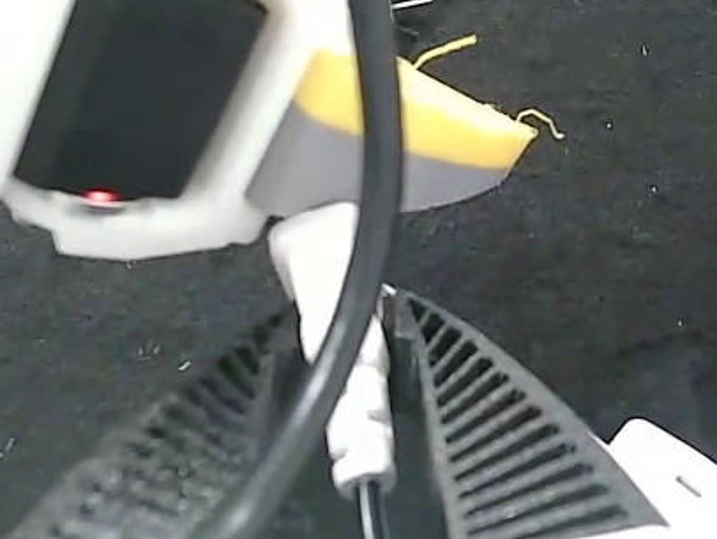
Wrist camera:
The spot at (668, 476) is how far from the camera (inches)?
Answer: 7.2 inches or so.
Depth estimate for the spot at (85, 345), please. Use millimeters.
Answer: I'd say 228 millimeters.
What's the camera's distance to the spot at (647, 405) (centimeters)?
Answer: About 20.9 centimeters from the camera.
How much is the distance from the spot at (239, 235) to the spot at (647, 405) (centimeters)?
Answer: Looks like 13.2 centimeters.
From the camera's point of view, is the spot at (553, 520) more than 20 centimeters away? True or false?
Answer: False
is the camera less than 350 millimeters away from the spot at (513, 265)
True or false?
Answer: True
